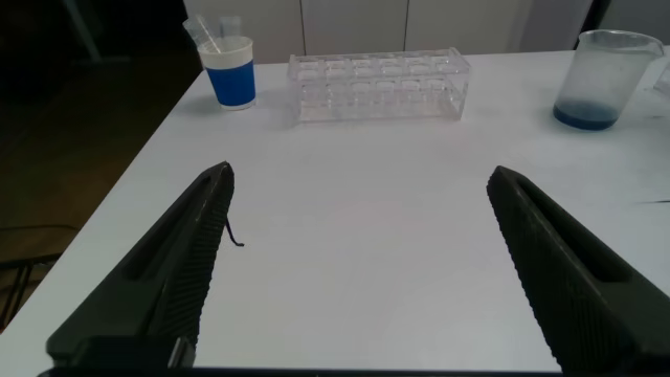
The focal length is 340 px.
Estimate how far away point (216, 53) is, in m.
0.464
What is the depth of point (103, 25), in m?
3.052
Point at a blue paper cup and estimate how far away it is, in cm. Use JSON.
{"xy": [228, 64], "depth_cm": 47.1}
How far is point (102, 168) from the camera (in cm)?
178.5
